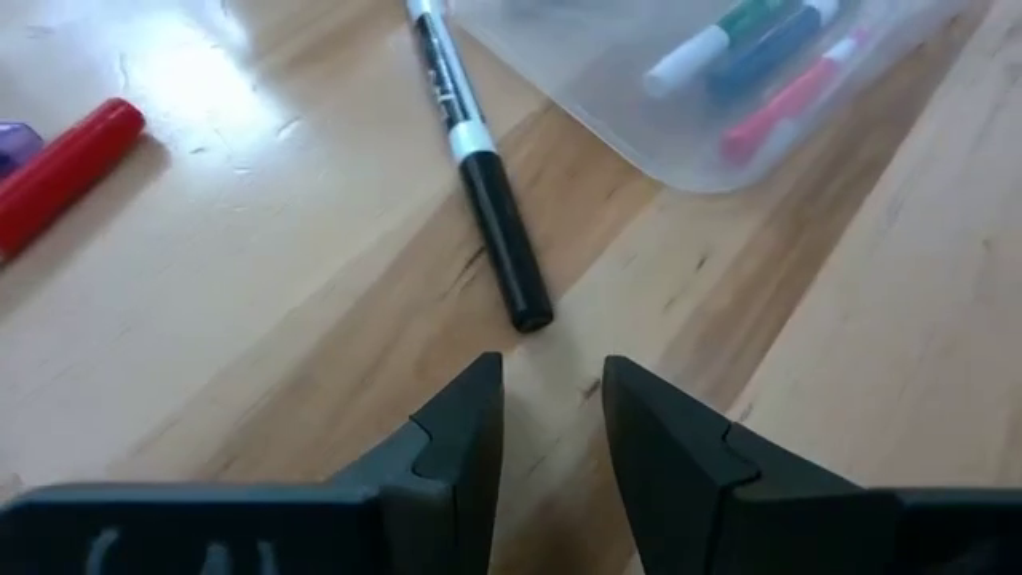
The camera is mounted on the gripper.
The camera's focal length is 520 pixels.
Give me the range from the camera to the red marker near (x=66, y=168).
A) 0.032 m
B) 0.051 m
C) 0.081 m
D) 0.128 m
D)
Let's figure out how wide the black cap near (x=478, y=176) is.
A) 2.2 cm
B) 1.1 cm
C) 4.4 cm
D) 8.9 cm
B)
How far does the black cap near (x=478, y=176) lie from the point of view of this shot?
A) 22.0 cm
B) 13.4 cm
B)
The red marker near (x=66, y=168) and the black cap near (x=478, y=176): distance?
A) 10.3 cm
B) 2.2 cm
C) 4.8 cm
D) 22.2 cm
A)
